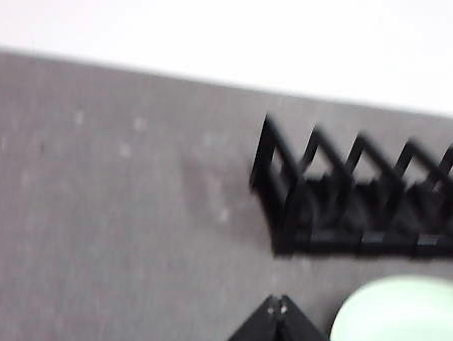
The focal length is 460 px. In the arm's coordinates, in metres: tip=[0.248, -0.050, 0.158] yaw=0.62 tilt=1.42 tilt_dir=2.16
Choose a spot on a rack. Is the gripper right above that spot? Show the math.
Rack: pixel (421, 227)
Spot straight below the gripper: below the picture
Error right in the picture ~ 0.166 m
Error up in the picture ~ 0.279 m
Picture right, in the arm's axes = (cos(yaw), sin(yaw)) = (cos(0.62), sin(0.62)) = (0.814, 0.581)
Picture up, in the arm's axes = (-sin(yaw), cos(yaw)) = (-0.581, 0.814)
Move = error right * picture right + error up * picture up = 0.166 * (0.814, 0.581) + 0.279 * (-0.581, 0.814) = (-0.027, 0.324) m
Goal = tip + move = (0.248, -0.050) + (-0.027, 0.324) = (0.221, 0.274) m
Distance to move = sqrt((-0.027)**2 + 0.324**2) = 0.325 m
Lined up (within 0.02 m)? 0.325 >= 0.02, so no
